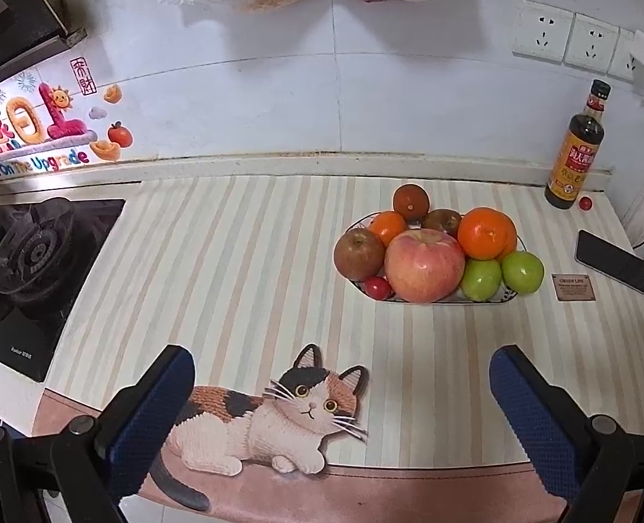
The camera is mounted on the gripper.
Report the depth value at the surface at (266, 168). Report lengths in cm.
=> 65.1 cm
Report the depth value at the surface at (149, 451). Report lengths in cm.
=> 8.0 cm
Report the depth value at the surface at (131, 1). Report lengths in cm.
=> 39.3 cm
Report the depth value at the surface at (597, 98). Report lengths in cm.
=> 38.7 cm
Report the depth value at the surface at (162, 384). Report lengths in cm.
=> 9.1 cm
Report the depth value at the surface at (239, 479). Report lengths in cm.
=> 35.8 cm
